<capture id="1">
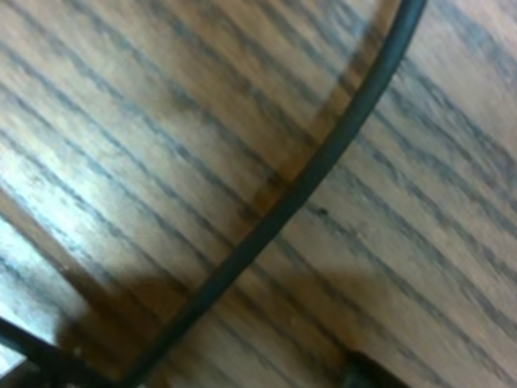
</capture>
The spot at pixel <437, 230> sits 91 mm from the camera.
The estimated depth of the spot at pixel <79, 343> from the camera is 92 mm.
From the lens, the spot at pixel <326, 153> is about 85 mm away.
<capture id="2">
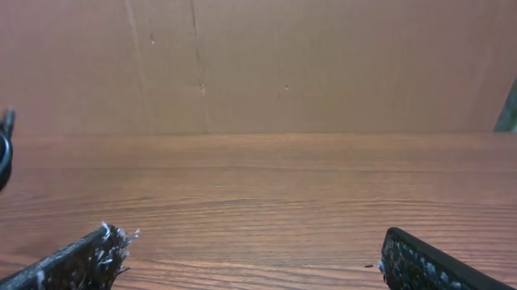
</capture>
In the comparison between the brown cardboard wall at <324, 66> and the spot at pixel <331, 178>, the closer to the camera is the spot at pixel <331, 178>.
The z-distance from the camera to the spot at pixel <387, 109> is 592 mm.
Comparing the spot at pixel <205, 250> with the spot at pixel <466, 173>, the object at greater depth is the spot at pixel <466, 173>.
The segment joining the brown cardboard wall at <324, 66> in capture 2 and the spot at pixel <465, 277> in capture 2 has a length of 550 mm.
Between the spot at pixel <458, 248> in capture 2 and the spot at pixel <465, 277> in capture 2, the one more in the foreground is the spot at pixel <465, 277> in capture 2.
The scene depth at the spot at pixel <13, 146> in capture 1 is 82 mm.
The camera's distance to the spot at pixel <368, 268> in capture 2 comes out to 288 mm.
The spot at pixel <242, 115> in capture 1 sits 84 mm from the camera.
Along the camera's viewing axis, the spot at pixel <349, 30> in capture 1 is 82 mm out.
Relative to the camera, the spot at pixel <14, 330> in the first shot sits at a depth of 89 mm.
